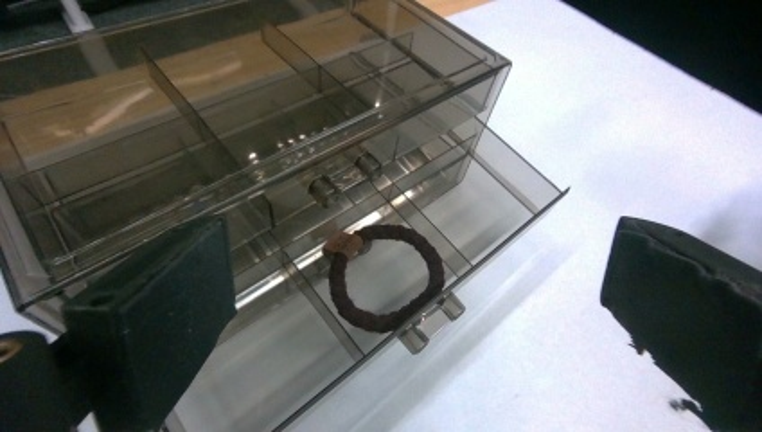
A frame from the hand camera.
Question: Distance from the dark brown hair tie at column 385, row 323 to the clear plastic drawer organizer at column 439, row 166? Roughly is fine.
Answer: Roughly 4 inches.

